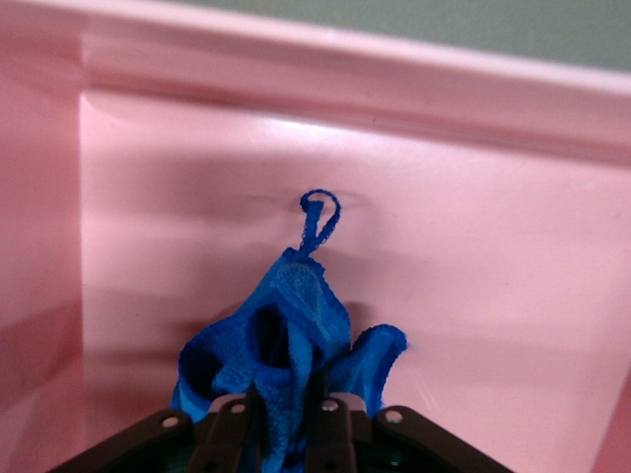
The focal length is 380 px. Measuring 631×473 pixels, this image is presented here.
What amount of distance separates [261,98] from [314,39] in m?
0.032

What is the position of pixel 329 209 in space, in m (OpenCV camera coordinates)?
(0.006, -0.013, 0.180)

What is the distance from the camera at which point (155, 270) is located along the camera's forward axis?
0.189m

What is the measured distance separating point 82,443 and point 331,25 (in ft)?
0.843

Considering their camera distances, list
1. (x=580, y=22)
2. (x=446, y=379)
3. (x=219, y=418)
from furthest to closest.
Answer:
(x=446, y=379) > (x=580, y=22) > (x=219, y=418)

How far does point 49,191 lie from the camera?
0.171 metres

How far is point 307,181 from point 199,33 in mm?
76

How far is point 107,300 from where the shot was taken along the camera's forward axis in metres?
0.193

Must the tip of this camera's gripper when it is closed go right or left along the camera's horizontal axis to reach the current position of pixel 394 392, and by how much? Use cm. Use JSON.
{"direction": "right", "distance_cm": 5.2}

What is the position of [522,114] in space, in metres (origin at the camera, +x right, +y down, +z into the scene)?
(0.089, -0.054, 0.164)

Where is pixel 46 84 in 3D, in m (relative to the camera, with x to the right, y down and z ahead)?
(-0.116, -0.066, 0.162)

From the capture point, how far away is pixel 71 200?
178mm

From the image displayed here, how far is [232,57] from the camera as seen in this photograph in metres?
0.162

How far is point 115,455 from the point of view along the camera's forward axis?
0.095 meters

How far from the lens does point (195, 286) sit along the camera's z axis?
19.1 centimetres

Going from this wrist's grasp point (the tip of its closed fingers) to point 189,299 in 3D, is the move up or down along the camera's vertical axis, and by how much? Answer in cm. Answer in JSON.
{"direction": "up", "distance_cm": 2.9}

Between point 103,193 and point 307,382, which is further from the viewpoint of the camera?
point 103,193

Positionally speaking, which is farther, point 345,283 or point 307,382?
point 345,283

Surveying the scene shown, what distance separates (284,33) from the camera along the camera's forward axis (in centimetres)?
15.8

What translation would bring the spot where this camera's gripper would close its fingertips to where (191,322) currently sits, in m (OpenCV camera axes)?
(-0.054, -0.016, 0.033)

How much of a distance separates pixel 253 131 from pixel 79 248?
0.344 feet

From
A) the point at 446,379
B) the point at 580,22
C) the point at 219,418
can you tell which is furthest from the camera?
the point at 446,379

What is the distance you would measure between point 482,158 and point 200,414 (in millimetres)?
161

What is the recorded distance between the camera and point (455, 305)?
0.192 m

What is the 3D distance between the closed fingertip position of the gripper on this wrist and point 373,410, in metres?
0.037

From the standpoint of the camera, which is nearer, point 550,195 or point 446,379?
point 550,195

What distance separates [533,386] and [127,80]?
0.828 ft
